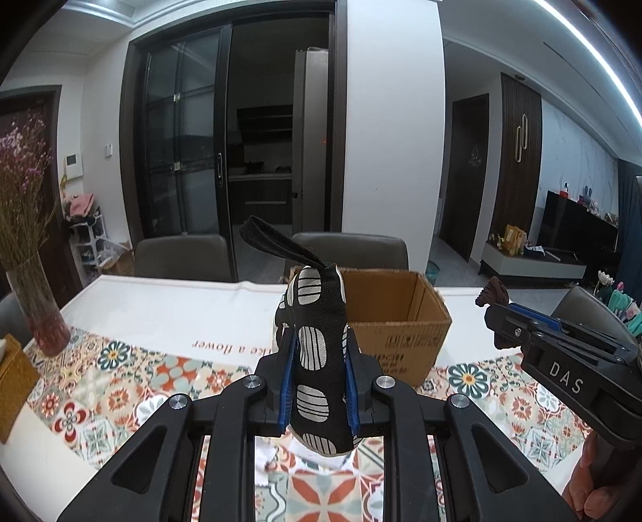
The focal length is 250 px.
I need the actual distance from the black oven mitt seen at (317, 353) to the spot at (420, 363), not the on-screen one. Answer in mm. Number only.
301
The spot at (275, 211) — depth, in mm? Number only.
3321
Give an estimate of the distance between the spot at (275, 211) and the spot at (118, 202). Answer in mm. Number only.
2203
